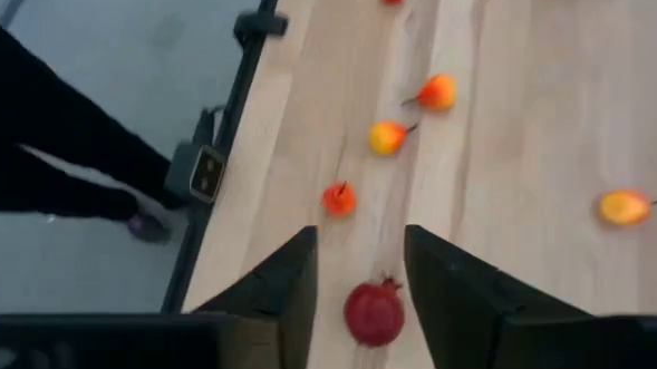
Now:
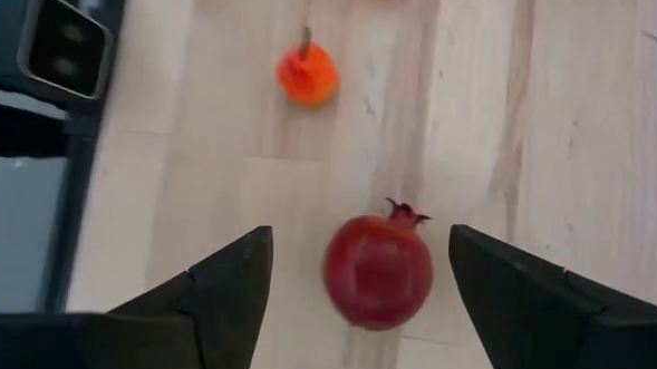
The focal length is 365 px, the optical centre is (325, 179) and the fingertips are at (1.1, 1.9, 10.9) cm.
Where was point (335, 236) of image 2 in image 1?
[351, 294]
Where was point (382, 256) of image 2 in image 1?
[377, 306]
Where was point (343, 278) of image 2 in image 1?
[355, 318]
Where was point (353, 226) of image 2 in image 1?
[361, 289]
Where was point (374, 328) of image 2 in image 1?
[372, 346]
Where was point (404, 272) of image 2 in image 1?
[389, 315]
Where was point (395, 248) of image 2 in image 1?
[384, 301]
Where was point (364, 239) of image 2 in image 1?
[367, 296]
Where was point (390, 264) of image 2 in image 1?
[381, 311]
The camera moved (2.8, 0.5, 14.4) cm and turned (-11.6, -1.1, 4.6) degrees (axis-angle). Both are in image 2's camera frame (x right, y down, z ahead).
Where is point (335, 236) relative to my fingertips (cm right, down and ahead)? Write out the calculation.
Match in image 1: (351, 294)
Lens distortion: small
Corrected for the turn = (351, 294) rotated by (11.6, 1.1, -4.6) degrees = (363, 214)
Disparity in x = 363 - 335 = 28 px
Pixels from centre = 363 - 325 = 38 px
Depth = (focal length × move right - pixels from centre × move ahead) / disparity = (365 × 2.8 - 38 × 14.4) / 28 = (1022 - 547.2) / 28 = 474.8 / 28 = 17.0 cm
Right of the camera = (x - centre x) × depth / focal length = (335 - 325) × 17.0 / 365 = 0.5 cm
Down from the camera = (y - centre y) × depth / focal length = (236 - 179) × 17.0 / 365 = 2.7 cm
From the fingertips = (right, down, depth) - fingertips = (0.5, 2.7, 17.0) - (1.1, 1.9, 10.9) = (-0.6, 0.8, 6.1) cm
Would closing now pinch that exact spot? no
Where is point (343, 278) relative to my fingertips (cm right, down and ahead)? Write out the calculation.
Match in image 1: (355, 318)
Lens distortion: small
Corrected for the turn = (355, 318) rotated by (11.6, 1.1, -4.6) degrees = (368, 236)
Disparity in y = 236 - 278 = -42 px
Pixels from centre = 236 - 179 = 57 px
Depth = (focal length × move down - pixels from centre × move ahead) / disparity = (365 × 0.5 - 57 × 14.4) / (-42) = (182.5 - 820.8) / (-42) = -638.3 / (-42) = 15.2 cm
Right of the camera = (x - centre x) × depth / focal length = (343 - 325) × 15.2 / 365 = 0.7 cm
Down from the camera = (y - centre y) × depth / focal length = (278 - 179) × 15.2 / 365 = 4.1 cm
From the fingertips = (right, down, depth) - fingertips = (0.7, 4.1, 15.2) - (1.1, 1.9, 10.9) = (-0.4, 2.2, 4.3) cm
Would closing now pinch that exact spot? no
